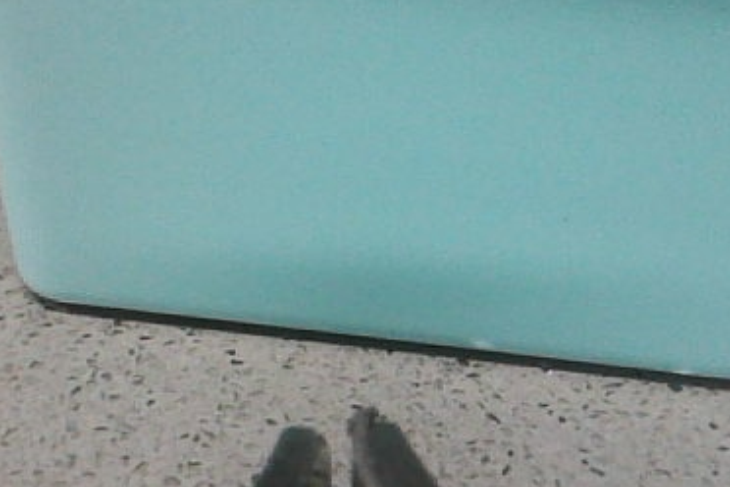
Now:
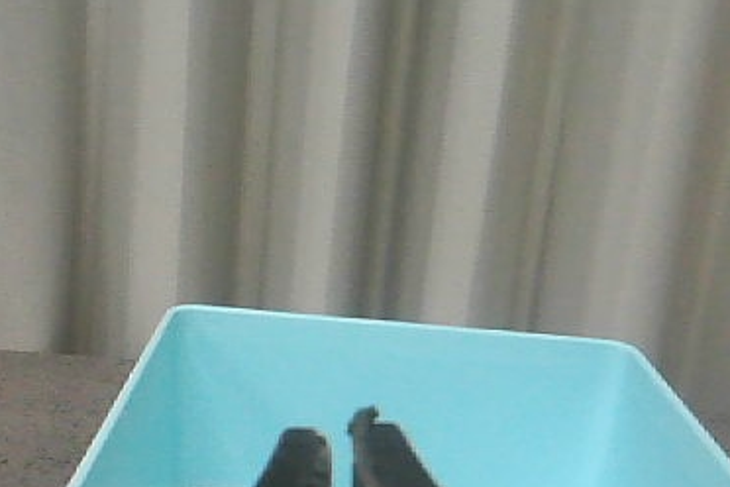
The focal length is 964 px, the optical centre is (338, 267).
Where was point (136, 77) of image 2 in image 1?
out of view
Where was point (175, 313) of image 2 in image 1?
out of view
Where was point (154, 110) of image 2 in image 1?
out of view
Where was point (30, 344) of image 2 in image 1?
out of view
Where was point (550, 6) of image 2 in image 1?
out of view
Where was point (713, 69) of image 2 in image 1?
out of view
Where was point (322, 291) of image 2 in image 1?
out of view
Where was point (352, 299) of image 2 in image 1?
out of view
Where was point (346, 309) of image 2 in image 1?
out of view
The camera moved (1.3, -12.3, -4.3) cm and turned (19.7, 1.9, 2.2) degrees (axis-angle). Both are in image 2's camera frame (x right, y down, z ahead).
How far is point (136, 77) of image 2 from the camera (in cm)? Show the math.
Same point in image 1: out of view, so can't triangulate
Depth by eye ≈ 65.4 cm
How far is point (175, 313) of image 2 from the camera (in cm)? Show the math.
Same point in image 1: out of view, so can't triangulate
Depth by eye ≈ 48.6 cm
